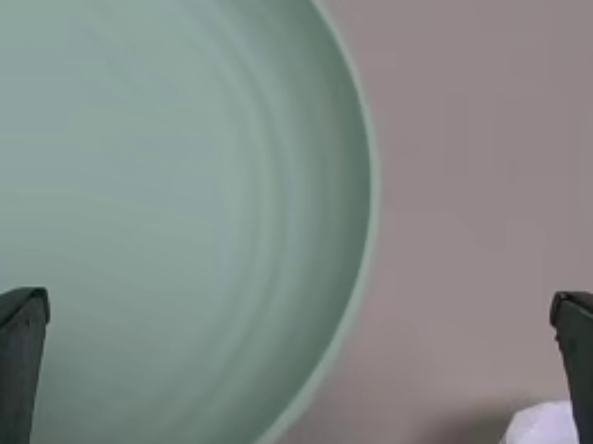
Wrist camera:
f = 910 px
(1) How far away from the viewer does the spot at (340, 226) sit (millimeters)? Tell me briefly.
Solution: Approximately 187 mm.
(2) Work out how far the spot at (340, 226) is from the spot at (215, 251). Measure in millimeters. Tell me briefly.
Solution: I'd say 26 mm.
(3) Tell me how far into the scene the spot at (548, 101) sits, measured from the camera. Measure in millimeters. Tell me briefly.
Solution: Roughly 263 mm.
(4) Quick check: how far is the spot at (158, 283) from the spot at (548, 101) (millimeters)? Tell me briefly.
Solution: About 139 mm.
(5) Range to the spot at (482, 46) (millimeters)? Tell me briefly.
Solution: Close to 268 mm.
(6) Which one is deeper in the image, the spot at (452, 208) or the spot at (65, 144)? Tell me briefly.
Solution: My answer is the spot at (452, 208).
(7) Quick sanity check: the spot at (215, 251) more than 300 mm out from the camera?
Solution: Nope.
